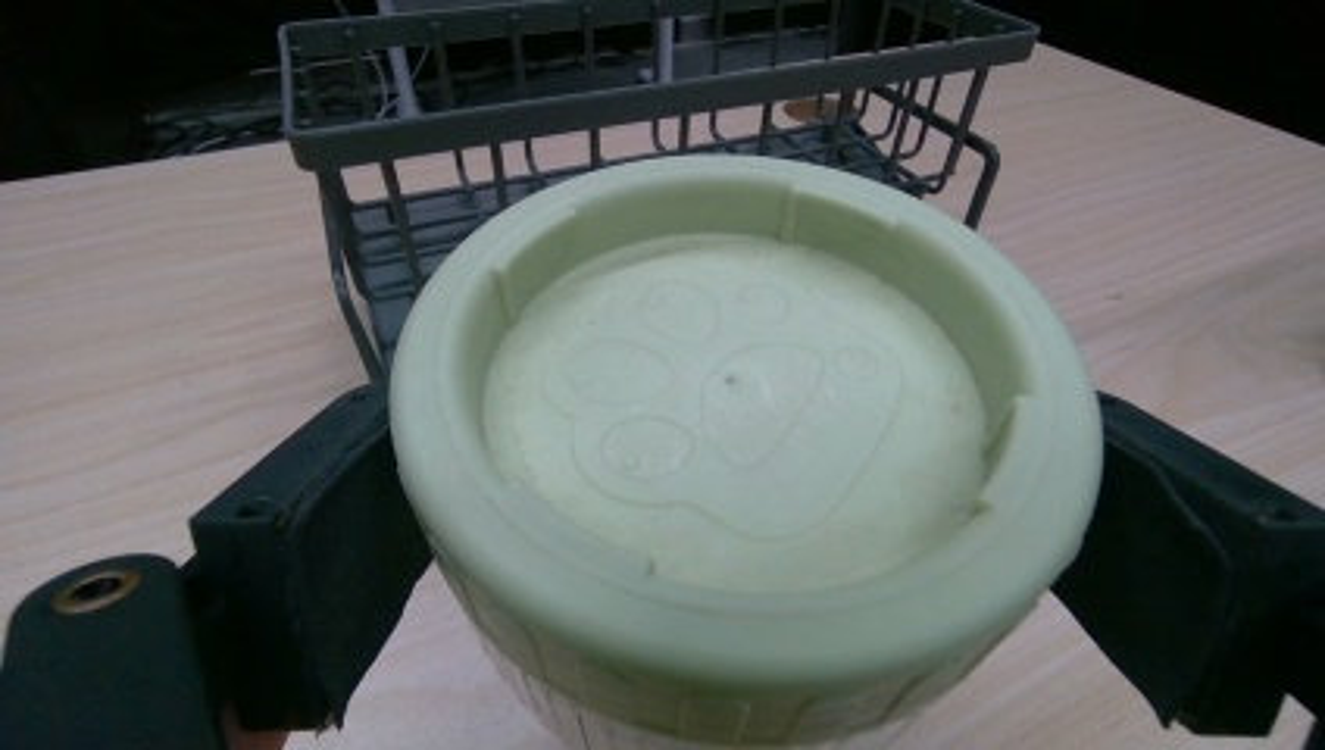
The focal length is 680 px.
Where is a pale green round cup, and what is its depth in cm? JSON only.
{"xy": [748, 414], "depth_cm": 8.1}
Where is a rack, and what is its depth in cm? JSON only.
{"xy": [554, 104], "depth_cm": 16.4}
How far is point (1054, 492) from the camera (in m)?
0.063
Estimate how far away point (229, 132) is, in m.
1.788
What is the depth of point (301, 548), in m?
0.061
